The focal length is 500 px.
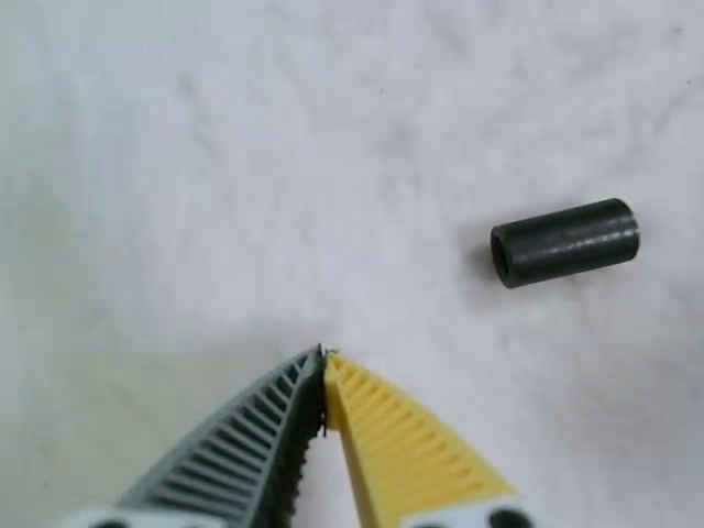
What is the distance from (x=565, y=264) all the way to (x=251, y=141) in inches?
3.97

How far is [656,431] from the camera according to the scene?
0.13m

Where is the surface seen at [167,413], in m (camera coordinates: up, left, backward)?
(-0.043, 0.054, -0.144)

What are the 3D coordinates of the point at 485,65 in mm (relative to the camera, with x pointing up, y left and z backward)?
(63, -42, -157)

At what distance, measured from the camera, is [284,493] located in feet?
0.28

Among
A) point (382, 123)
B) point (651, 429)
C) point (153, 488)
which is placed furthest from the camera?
point (382, 123)

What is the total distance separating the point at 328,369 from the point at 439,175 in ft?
0.23

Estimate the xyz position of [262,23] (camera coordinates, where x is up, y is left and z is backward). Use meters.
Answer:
(0.081, 0.031, -0.167)

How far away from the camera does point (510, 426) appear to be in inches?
5.34

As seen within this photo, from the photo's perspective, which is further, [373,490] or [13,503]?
[13,503]

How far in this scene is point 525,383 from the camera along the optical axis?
0.14 m

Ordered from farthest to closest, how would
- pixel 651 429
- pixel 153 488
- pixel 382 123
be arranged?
1. pixel 382 123
2. pixel 651 429
3. pixel 153 488

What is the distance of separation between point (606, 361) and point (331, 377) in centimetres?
7.8

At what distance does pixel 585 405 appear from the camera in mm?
135

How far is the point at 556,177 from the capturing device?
149 millimetres

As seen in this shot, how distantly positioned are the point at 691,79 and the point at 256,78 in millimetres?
136

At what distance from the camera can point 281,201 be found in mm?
154

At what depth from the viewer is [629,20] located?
157 mm

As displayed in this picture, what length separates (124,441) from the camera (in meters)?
0.14

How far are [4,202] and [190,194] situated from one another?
6.2 centimetres

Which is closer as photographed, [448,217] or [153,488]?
[153,488]

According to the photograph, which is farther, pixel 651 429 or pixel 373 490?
pixel 651 429

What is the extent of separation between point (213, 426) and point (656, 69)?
16.1cm
